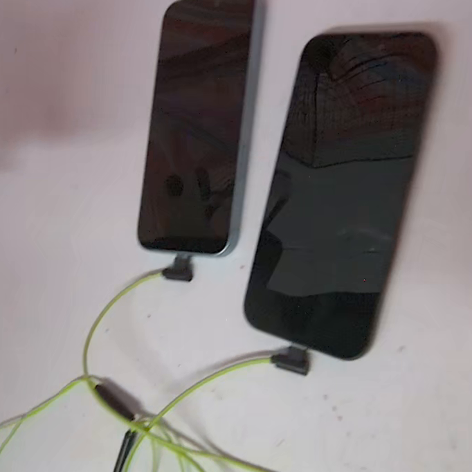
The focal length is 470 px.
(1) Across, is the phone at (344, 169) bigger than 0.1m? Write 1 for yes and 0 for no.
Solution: 0
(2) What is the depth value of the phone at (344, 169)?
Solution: Roughly 0.233m
